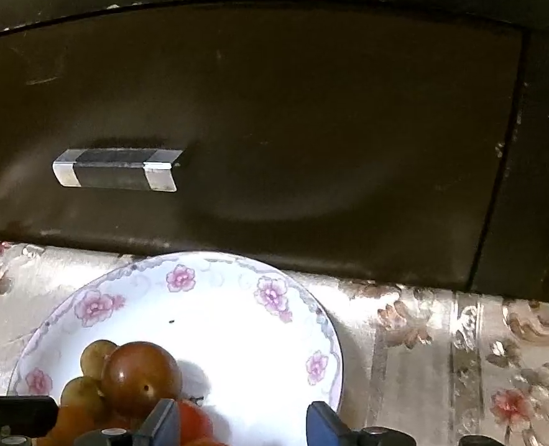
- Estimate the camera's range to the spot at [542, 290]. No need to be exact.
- Roughly 26 cm from the viewpoint.
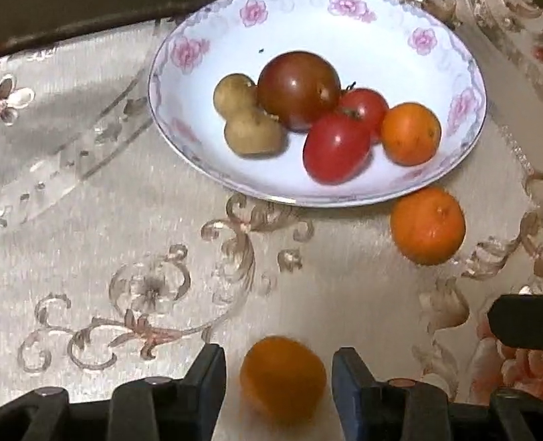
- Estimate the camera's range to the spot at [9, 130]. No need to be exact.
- Roughly 28 cm from the viewpoint.
